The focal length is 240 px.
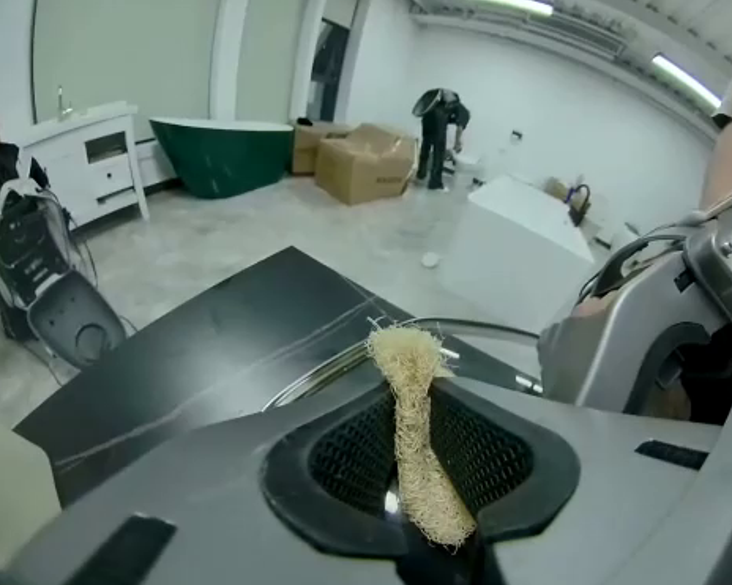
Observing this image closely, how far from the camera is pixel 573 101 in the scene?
1957 millimetres

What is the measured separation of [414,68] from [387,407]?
191.72 inches

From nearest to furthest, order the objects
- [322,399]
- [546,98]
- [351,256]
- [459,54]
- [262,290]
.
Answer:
[322,399] → [262,290] → [351,256] → [546,98] → [459,54]

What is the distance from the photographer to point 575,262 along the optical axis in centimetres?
93.7

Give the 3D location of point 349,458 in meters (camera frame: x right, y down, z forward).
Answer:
(-0.008, 0.059, 0.079)

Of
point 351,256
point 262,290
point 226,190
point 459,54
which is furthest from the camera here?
point 459,54

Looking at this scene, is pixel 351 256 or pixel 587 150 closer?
pixel 351 256

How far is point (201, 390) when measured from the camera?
0.444ft

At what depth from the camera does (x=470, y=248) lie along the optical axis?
4.101 ft

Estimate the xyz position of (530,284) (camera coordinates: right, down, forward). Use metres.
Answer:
(0.911, -0.026, 1.137)

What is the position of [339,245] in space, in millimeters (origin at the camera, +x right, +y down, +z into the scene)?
(-184, -325, 1644)

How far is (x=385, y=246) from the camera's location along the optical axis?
1.708m

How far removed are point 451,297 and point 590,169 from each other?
11.218 feet

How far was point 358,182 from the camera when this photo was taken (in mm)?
1998

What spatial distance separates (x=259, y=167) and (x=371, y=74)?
247.5 centimetres

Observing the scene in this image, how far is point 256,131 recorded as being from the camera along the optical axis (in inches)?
68.04

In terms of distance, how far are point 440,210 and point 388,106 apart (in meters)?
2.501

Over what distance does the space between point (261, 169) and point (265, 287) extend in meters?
2.312

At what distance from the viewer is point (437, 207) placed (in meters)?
2.420

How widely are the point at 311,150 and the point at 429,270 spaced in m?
1.779

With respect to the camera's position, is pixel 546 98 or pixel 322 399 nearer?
pixel 322 399

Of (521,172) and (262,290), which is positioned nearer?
(262,290)

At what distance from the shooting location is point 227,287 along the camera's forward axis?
7.78 inches
